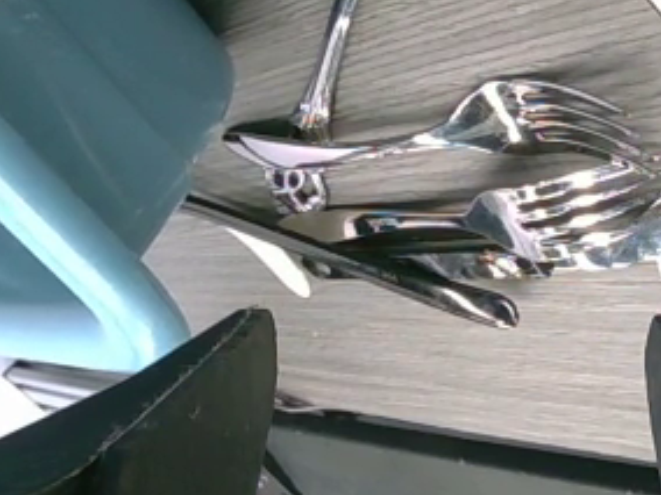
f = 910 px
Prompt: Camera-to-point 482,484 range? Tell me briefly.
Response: 41.0 cm or so.

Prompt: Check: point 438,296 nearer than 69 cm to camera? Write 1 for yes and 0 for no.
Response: 1

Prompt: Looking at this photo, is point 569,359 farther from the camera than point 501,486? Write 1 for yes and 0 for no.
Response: 0

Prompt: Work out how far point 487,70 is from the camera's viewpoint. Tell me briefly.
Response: Depth: 21.3 cm.

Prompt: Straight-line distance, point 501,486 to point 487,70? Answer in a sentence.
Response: I get 23.9 cm.

